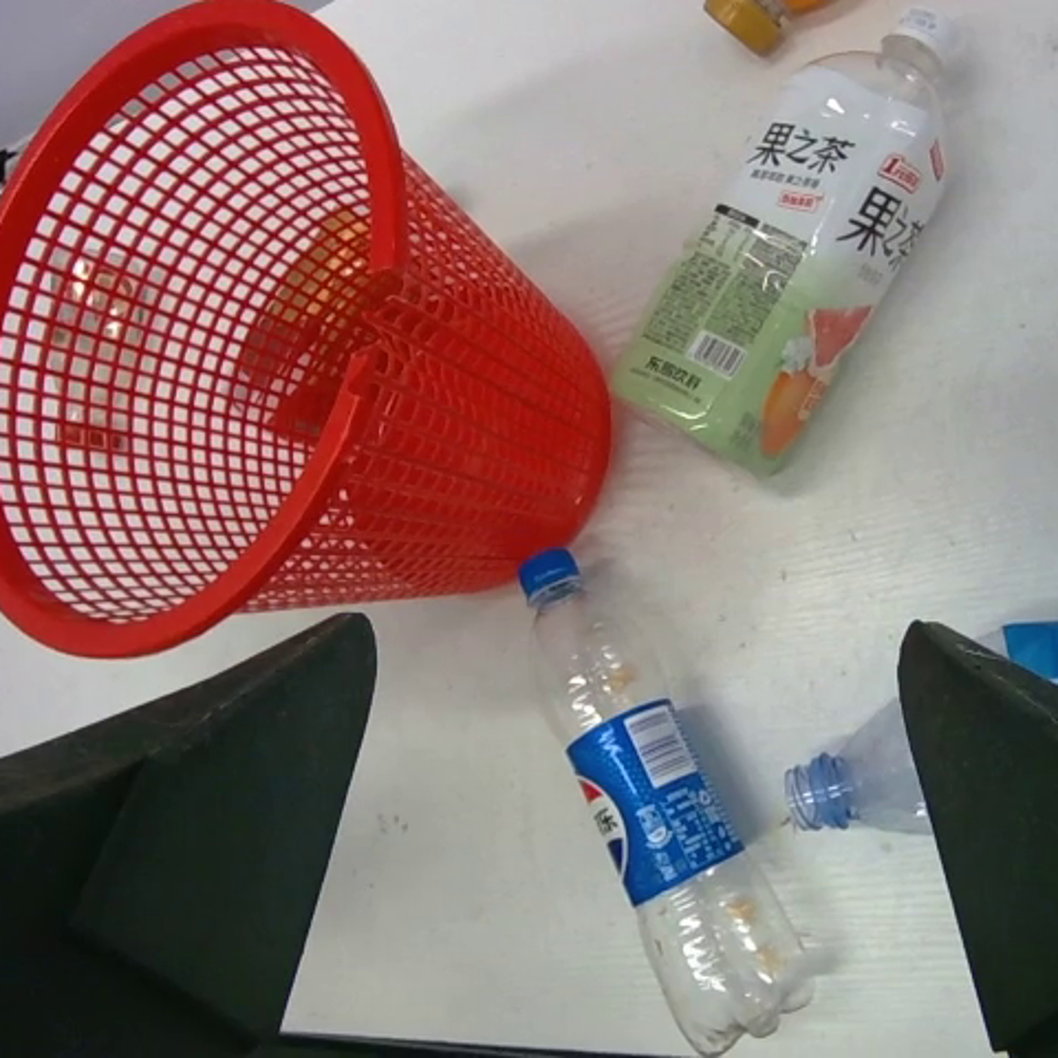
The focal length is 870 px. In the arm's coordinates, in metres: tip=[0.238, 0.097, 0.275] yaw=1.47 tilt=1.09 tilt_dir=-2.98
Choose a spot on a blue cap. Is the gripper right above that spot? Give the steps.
Blue cap: pixel (549, 567)
Going straight down, the gripper lands at: (908, 659)
Offset right in the image ~ -0.168 m
Offset up in the image ~ 0.045 m
Image right, in the arm's axes = (cos(yaw), sin(yaw)) = (cos(1.47), sin(1.47)) = (0.101, 0.995)
Image up, in the arm's axes = (-sin(yaw), cos(yaw)) = (-0.995, 0.101)
Move = offset right * image right + offset up * image up = -0.168 * (0.101, 0.995) + 0.045 * (-0.995, 0.101) = (-0.062, -0.163) m
Target = tip + move = (0.238, 0.097) + (-0.062, -0.163) = (0.176, -0.066) m
Distance to move = sqrt((-0.062)**2 + (-0.163)**2) = 0.174 m
Lined up (within 0.02 m)? 0.174 >= 0.02, so no
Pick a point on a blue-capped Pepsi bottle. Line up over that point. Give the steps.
Blue-capped Pepsi bottle: pixel (721, 937)
Going straight down, the gripper lands at: (908, 659)
Offset right in the image ~ -0.073 m
Offset up in the image ~ -0.117 m
Image right, in the arm's axes = (cos(yaw), sin(yaw)) = (cos(1.47), sin(1.47)) = (0.101, 0.995)
Image up, in the arm's axes = (-sin(yaw), cos(yaw)) = (-0.995, 0.101)
Move = offset right * image right + offset up * image up = -0.073 * (0.101, 0.995) + (-0.117) * (-0.995, 0.101) = (0.109, -0.084) m
Target = tip + move = (0.238, 0.097) + (0.109, -0.084) = (0.347, 0.013) m
Distance to move = sqrt(0.109**2 + (-0.084)**2) = 0.138 m
Lined up already (within 0.02 m)? 0.138 >= 0.02, so no
